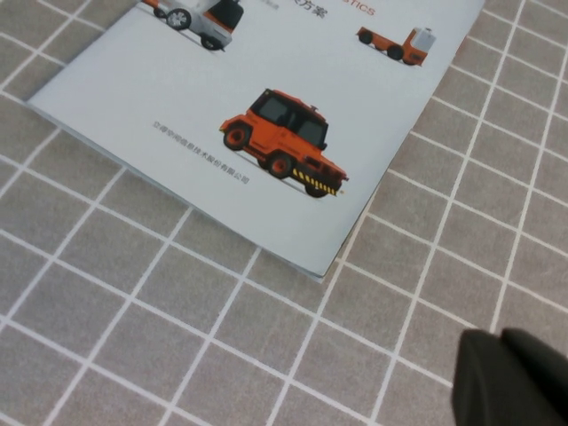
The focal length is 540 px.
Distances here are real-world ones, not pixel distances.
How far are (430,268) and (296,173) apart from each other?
0.104 m

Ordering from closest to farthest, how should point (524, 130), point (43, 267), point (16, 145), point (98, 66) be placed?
point (43, 267), point (16, 145), point (98, 66), point (524, 130)

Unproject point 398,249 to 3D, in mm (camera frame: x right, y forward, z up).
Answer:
(74, 341, -16)

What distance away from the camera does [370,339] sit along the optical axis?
0.311 m

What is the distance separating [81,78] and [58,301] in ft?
0.499

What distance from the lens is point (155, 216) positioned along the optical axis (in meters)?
0.322

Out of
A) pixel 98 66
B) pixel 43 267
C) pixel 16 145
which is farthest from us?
pixel 98 66

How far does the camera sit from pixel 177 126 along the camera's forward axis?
0.351 metres

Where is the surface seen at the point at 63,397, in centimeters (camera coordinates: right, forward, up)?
(-10.9, 27.0, -8.6)

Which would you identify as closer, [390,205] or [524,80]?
[390,205]

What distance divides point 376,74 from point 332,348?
8.31 inches

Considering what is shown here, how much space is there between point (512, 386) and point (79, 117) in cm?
31.6

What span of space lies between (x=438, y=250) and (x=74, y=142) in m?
0.239

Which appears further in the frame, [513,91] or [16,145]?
[513,91]

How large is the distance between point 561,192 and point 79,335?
1.088ft

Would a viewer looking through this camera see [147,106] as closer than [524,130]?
Yes

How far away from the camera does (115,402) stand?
27.3 centimetres

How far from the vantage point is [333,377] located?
0.976 feet

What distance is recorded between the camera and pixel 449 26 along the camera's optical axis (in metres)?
0.442

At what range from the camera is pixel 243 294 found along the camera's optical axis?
0.310m

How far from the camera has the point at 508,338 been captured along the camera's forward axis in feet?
0.359

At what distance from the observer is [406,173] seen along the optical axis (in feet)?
1.213

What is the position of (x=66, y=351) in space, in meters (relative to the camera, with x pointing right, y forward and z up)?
(-0.111, 0.280, -0.065)
